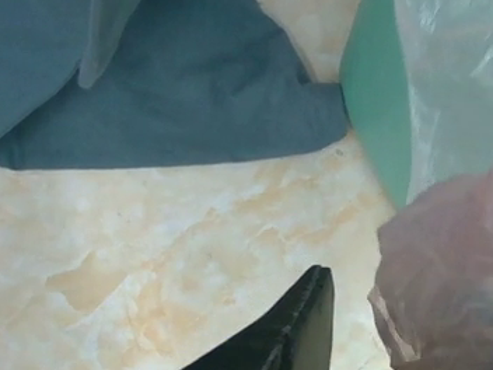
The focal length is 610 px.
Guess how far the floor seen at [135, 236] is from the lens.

~374 millimetres

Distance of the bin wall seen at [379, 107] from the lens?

~340 millimetres

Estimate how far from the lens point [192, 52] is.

~387 millimetres

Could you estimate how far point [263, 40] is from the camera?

~389 millimetres

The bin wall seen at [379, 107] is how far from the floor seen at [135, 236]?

~160 millimetres

